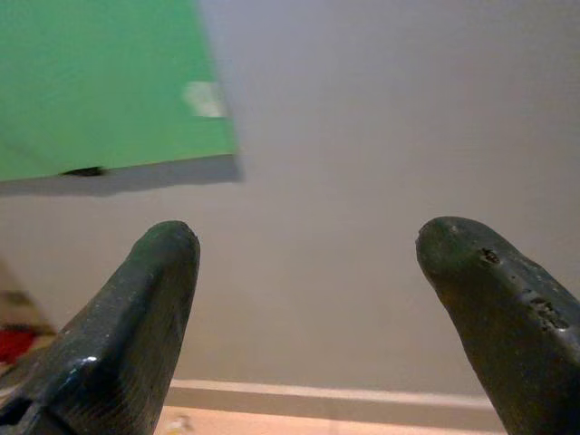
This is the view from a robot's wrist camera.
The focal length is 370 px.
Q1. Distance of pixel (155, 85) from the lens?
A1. The camera is 459 mm from pixel (155, 85).

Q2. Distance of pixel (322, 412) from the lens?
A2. The camera is 820 mm from pixel (322, 412).

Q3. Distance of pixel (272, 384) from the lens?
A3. The camera is 816 mm from pixel (272, 384).

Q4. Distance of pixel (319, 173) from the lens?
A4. The camera is 501 mm from pixel (319, 173).

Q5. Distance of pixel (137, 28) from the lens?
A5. The camera is 425 mm from pixel (137, 28).

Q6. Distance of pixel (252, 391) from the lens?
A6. The camera is 828 mm from pixel (252, 391).

